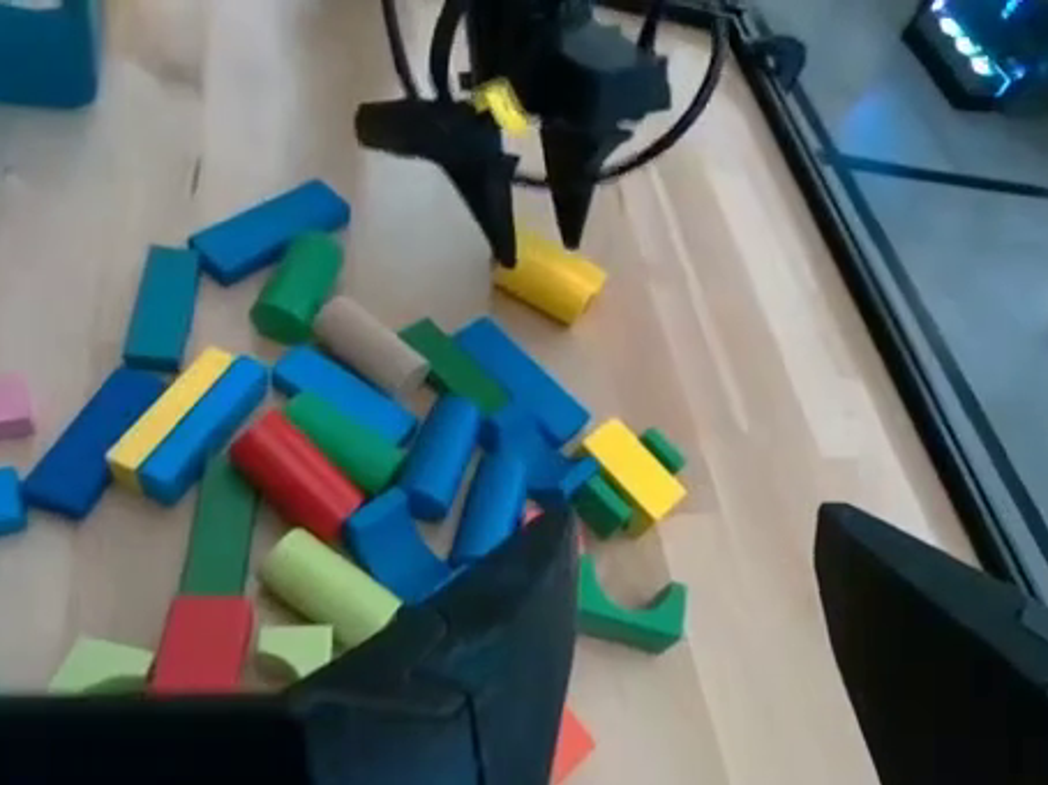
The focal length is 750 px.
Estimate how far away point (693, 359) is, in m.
0.526
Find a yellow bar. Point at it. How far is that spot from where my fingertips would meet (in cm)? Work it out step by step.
Where the fingertips would meet: at (707, 545), depth ≈ 10.9 cm
Yellow bar: at (125, 458), depth ≈ 33.0 cm
Forward = object depth − fingertip depth = 33.0 − 10.9 = 22.1 cm
Right of the fingertips ≈ -23.6 cm
Down from the fingertips ≈ 0.0 cm
Distance = √(forward² + right² + down²) = √(22.1² + (-23.6)² + 0.0²) = 32.3 cm
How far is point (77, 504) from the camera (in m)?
0.323
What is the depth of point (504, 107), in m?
0.388
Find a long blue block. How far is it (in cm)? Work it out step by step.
Pixel: (171, 469)
Opposite edges: (148, 495), (262, 368)
Size in pixels = √((262 − 148)² + (495 − 368)²) = 171 px
True size ≈ 7.8 cm
Depth = focal length × true size / size in pixels = 750 × 7.8 / 171 = 34.2 cm
